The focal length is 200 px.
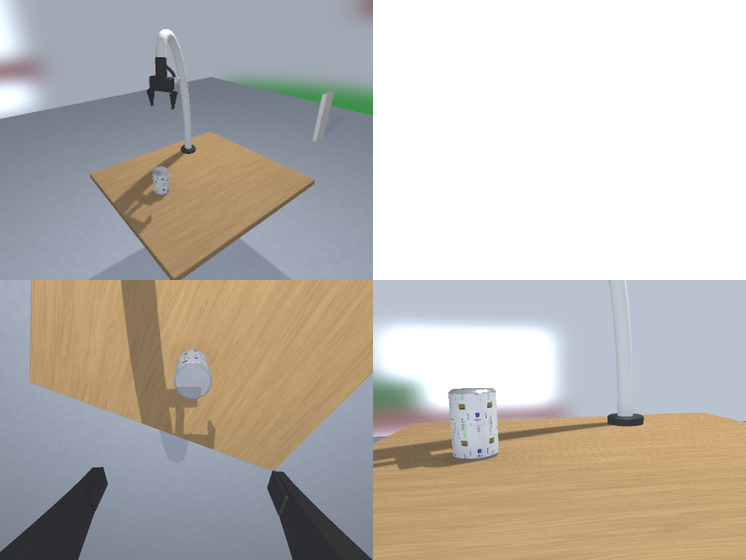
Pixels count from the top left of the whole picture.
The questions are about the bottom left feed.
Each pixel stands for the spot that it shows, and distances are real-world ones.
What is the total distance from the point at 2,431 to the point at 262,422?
2.10 meters

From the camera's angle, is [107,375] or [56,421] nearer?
[107,375]

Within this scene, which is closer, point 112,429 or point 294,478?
point 112,429

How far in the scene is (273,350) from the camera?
1.479 ft

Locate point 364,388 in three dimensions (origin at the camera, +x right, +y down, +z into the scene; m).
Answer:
(1.263, -0.226, 1.408)

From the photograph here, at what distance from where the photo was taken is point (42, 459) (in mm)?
1853

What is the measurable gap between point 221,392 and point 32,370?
47.1 cm

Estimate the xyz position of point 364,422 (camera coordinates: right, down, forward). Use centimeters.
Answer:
(140.9, 2.0, 156.5)

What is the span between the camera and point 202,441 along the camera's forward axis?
0.60 meters

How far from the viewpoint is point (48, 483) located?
204.0 cm

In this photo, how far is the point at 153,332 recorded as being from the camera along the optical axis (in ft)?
1.43

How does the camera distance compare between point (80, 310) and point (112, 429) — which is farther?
point (112, 429)

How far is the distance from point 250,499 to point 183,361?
2098 millimetres

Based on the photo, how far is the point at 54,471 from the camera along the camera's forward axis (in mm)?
1942

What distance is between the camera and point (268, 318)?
415 mm

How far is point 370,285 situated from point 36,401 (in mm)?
1883

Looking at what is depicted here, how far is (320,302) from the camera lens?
399 millimetres
